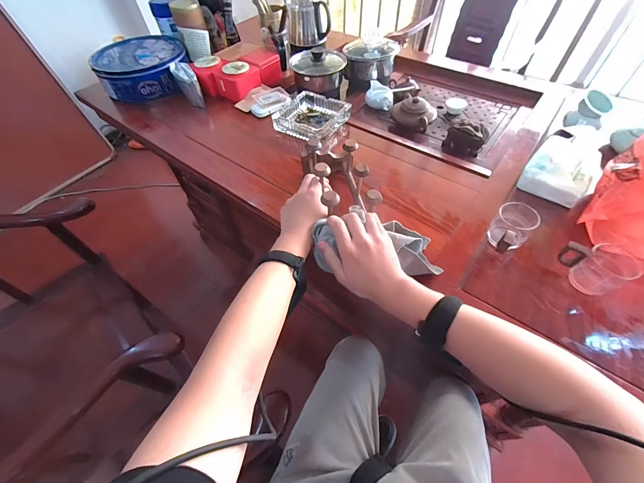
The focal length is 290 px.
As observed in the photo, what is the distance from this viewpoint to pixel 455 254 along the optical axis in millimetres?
494

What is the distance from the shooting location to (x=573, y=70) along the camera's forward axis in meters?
1.761

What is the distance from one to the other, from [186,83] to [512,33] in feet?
5.870

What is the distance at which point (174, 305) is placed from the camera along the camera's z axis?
1.286 m

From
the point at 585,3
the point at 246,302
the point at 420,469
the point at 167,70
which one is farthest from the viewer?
the point at 585,3

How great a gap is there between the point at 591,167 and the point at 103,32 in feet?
6.579

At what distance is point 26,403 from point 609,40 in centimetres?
290.6

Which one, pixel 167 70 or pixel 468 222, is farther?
pixel 167 70

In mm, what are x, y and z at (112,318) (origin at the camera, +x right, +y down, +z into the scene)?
(-561, 205, 777)

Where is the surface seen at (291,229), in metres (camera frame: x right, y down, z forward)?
(-0.047, -0.019, 0.450)

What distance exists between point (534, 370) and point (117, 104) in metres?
1.054

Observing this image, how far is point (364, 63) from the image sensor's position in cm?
82.8

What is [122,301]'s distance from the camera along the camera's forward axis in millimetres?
771

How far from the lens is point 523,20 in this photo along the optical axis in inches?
59.50

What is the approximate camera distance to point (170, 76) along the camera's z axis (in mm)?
785

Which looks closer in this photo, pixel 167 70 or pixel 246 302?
pixel 246 302

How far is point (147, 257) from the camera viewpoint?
121.7cm

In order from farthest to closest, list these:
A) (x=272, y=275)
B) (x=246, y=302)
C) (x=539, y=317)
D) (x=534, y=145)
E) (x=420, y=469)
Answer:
(x=534, y=145) → (x=420, y=469) → (x=539, y=317) → (x=272, y=275) → (x=246, y=302)

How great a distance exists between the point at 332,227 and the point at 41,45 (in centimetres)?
168.1

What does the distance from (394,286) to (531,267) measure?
0.873 feet

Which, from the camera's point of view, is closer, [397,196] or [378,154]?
[397,196]

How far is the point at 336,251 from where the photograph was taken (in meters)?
0.422

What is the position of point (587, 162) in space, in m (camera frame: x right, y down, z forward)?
(0.486, -0.145, 0.529)
